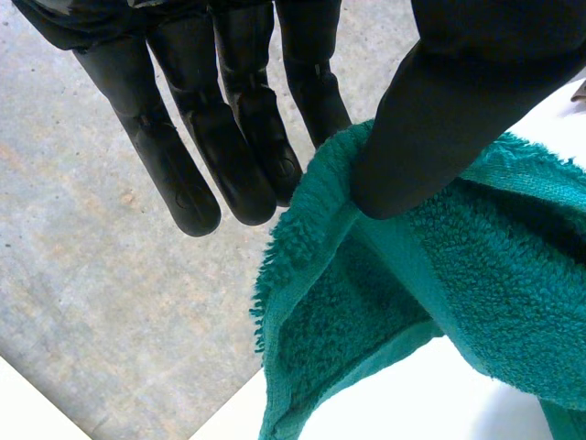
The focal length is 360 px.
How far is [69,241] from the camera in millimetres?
620

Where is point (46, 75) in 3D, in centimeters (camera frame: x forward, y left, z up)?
(61.2, 42.6, 25.3)

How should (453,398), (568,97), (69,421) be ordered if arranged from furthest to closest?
(568,97)
(69,421)
(453,398)

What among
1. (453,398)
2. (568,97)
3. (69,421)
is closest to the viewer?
(453,398)

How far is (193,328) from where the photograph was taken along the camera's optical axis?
0.676 m

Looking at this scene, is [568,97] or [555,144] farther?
[568,97]

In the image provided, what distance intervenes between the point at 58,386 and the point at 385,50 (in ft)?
2.998

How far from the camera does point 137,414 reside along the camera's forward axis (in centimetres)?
64.9

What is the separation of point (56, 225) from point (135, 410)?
35.9cm

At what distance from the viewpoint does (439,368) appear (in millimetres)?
392

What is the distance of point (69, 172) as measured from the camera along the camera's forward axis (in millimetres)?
621

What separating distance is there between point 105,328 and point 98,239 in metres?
0.159

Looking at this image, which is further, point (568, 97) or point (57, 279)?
point (568, 97)

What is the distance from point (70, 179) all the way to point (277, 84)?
423 mm

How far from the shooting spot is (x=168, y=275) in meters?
0.664

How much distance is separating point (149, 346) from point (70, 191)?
31.0 cm

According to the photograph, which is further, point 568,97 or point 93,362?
point 568,97

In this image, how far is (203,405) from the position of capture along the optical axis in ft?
2.229

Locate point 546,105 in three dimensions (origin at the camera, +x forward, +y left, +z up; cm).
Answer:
(80.0, -56.6, 26.3)

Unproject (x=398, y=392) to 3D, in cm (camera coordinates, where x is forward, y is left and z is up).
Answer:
(40.4, -11.8, -19.2)

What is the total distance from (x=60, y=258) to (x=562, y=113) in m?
0.980

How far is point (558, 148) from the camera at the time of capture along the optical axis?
23.78 inches

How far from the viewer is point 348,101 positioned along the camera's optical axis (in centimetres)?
76.1
